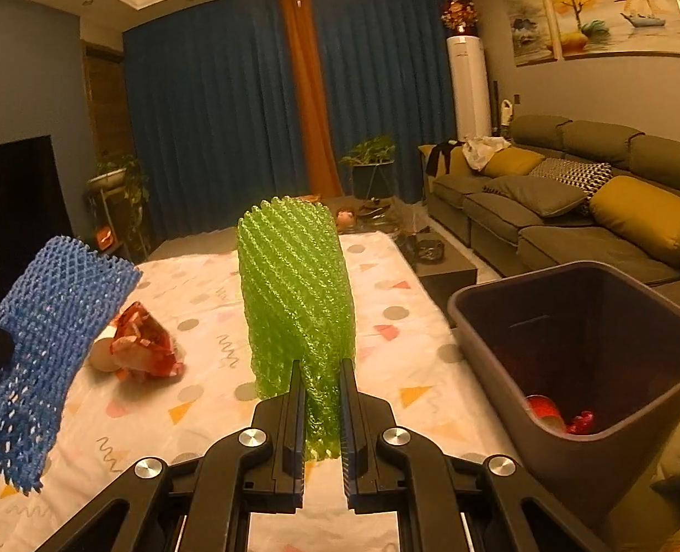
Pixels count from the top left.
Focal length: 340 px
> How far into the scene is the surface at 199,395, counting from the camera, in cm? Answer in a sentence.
The scene depth at the surface at 199,395 is 30.7cm.
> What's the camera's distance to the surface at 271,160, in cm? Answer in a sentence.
The depth of the surface at 271,160 is 310.9cm.
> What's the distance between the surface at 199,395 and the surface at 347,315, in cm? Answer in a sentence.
Between the surface at 199,395 and the surface at 347,315, the distance is 25.0cm.
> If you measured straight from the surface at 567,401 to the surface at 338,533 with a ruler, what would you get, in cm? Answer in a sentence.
The actual distance between the surface at 567,401 and the surface at 338,533 is close to 37.9cm.
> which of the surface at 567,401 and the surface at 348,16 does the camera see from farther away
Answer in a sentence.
Measured from the camera, the farther of the surface at 567,401 and the surface at 348,16 is the surface at 348,16.
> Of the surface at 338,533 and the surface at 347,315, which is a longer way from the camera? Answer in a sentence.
Ranking the surface at 338,533 and the surface at 347,315 by depth, the farther comes out as the surface at 338,533.
